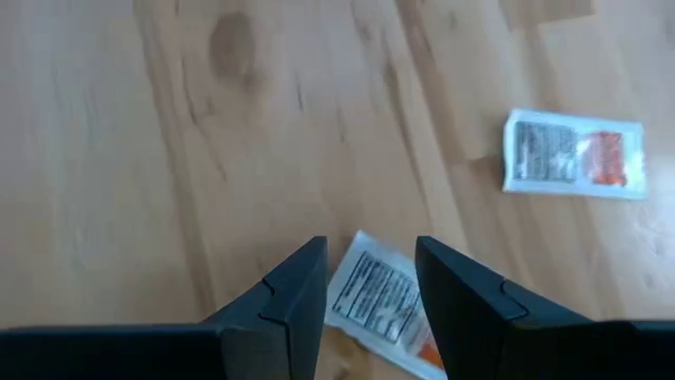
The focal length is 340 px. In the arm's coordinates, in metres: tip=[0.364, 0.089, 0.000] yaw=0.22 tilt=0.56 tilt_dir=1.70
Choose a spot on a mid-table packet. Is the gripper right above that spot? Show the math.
Mid-table packet: at (382, 301)
Where the gripper would land: (371, 250)
Offset right in the image ≈ 0.004 m
Offset up in the image ≈ -0.017 m
Image right, in the arm's axes = (cos(yaw), sin(yaw)) = (cos(0.22), sin(0.22)) = (0.976, 0.218)
Image up, in the arm's axes = (-sin(yaw), cos(yaw)) = (-0.218, 0.976)
Move = offset right × image right + offset up × image up = 0.004 × (0.976, 0.218) + (-0.017) × (-0.218, 0.976) = (0.008, -0.016) m
Goal = tip + move = (0.364, 0.089) + (0.008, -0.016) = (0.372, 0.073) m
Distance to move = √(0.008² + (-0.016)²) = 0.018 m
Lined up (within 0.02 m)? 0.018 < 0.02, so yes
